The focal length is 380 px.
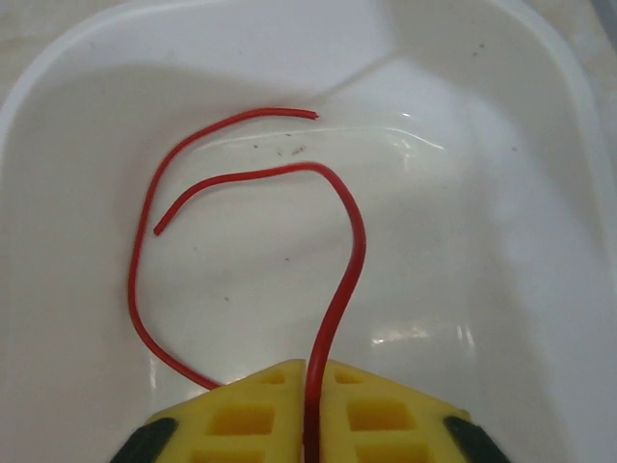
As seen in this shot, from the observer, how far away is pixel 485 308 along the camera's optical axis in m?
0.142

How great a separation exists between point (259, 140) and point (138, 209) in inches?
2.35

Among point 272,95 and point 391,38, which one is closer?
point 391,38

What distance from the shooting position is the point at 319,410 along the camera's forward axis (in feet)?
0.226

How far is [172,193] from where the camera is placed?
164 mm

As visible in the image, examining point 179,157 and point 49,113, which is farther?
point 179,157

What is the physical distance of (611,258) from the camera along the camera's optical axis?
0.087m

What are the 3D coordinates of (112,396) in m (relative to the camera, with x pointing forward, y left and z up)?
(0.139, 0.073, -0.060)

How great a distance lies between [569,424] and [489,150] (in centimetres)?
8.8

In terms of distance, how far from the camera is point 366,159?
15.9cm

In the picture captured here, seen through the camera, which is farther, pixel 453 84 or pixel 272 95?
pixel 272 95

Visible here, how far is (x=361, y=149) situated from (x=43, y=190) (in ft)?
0.378

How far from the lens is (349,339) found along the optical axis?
0.484ft

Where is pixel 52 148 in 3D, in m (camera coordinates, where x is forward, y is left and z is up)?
(0.118, 0.080, 0.027)

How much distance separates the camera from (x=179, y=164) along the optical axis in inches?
6.51

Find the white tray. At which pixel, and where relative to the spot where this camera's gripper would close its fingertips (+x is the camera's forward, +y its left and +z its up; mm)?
(501,193), offset (38, -67, 50)

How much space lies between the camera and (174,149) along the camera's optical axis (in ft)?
0.535

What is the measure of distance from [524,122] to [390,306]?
78 mm
